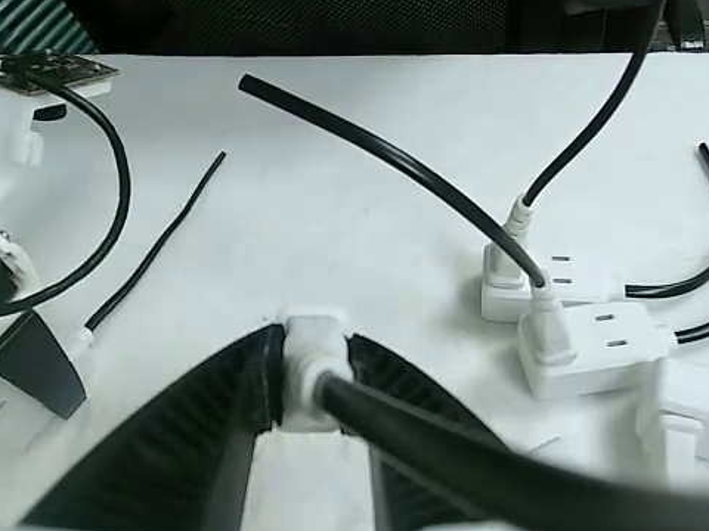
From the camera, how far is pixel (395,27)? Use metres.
That's 0.524 metres.
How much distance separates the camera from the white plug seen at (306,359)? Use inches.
I'd say 4.9 inches.
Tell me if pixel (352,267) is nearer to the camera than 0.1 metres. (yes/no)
No
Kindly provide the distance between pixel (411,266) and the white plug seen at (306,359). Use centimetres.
~18.4 centimetres
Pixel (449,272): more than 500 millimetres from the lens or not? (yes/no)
No
